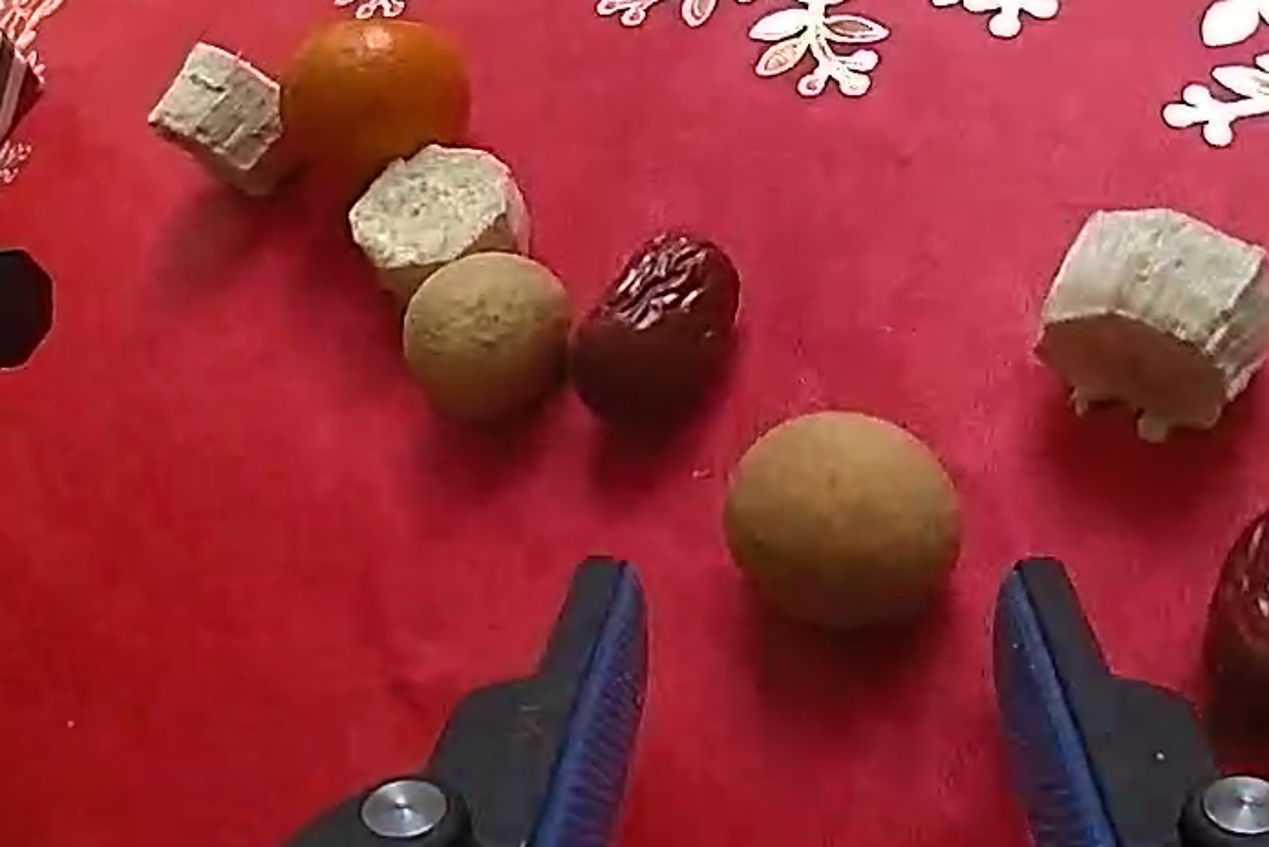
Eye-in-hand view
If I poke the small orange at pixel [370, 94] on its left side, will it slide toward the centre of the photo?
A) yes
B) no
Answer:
A
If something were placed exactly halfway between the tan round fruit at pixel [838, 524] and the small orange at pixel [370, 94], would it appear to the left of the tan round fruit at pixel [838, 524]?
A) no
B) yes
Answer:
B
